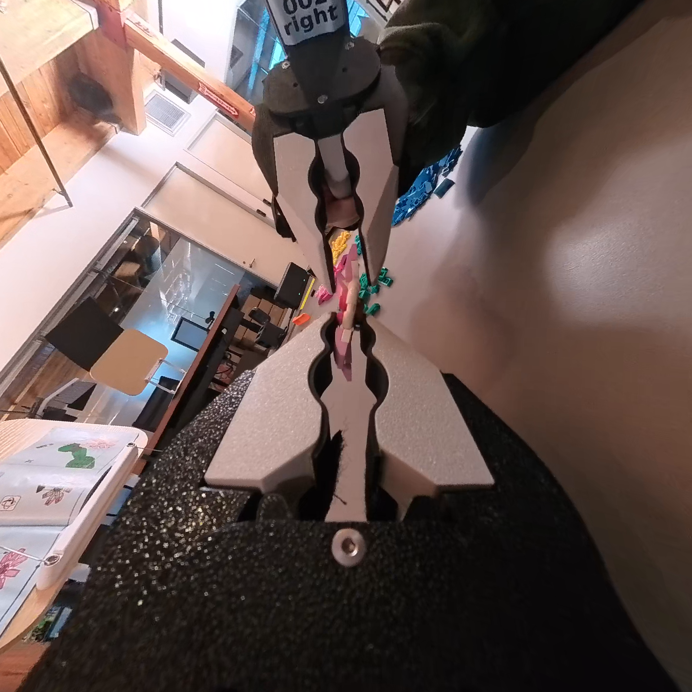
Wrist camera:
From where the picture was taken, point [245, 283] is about 432.7 cm away.
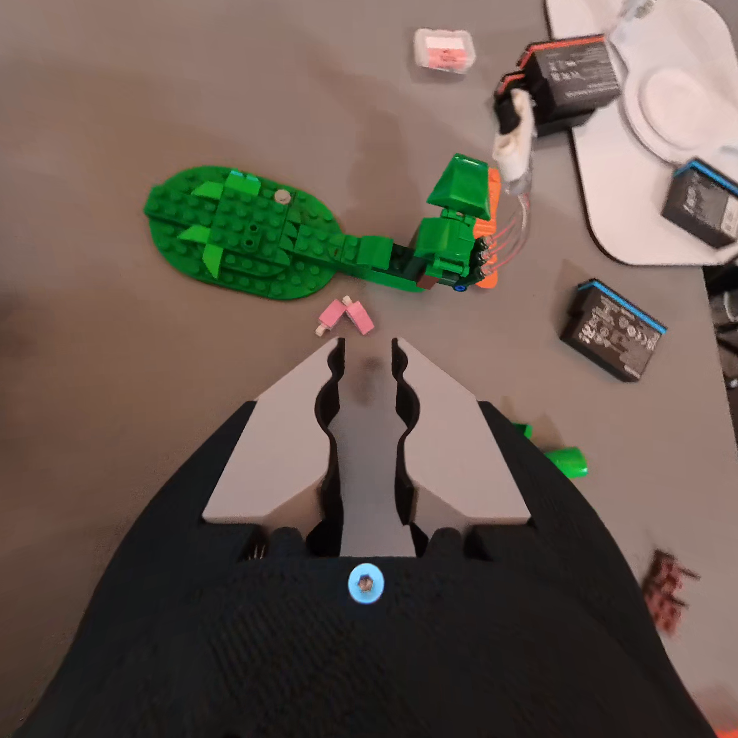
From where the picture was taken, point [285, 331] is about 16.2 cm away.
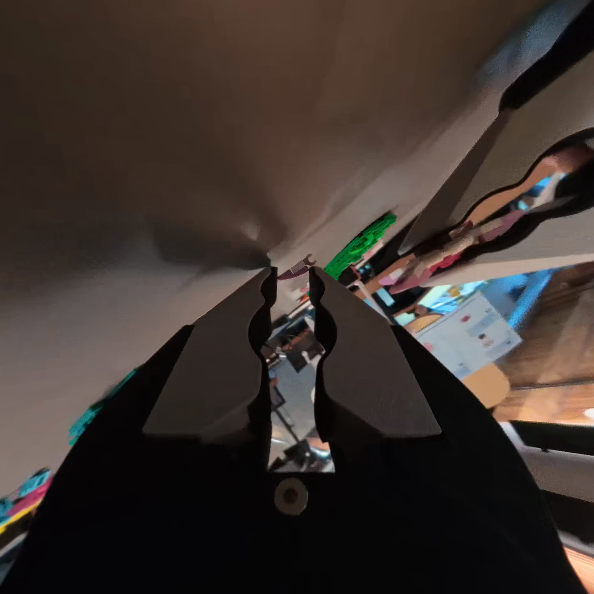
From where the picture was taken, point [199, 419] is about 6.7 cm away.
